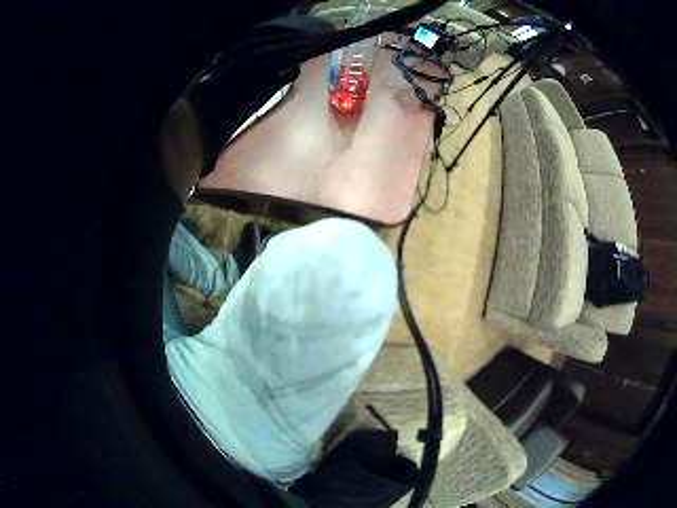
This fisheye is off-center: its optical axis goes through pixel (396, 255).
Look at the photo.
I want to know how far the point at (436,214) is from the camera. [centimeters] Tell me briefly.
=> Roughly 78.3 centimeters.
I'm trying to tell which is farther from the camera, the point at (460,189) or the point at (337,187). Answer in a sentence.
=> The point at (460,189) is further.
Quick one: depth of the point at (508,195)? [centimeters] Tell me briefly.
=> Depth: 85.2 centimeters.
Is the point at (396,104) farther from the camera than the point at (455,390), or is it the other way around? Answer in a sentence.
=> The point at (455,390) is deeper.
Kindly provide the distance between the point at (436,214) and the point at (508,195). [centimeters] Tell me briefly.
=> approx 51.3 centimeters
I'd like the distance from the camera to the point at (477,212). [centimeters] Answer in a sentence.
=> I'd say 84.7 centimeters.
Kindly provide the distance between the point at (337,187) and the point at (396,104). [centimeters] Tell me briefly.
=> Roughly 21.7 centimeters in a straight line.
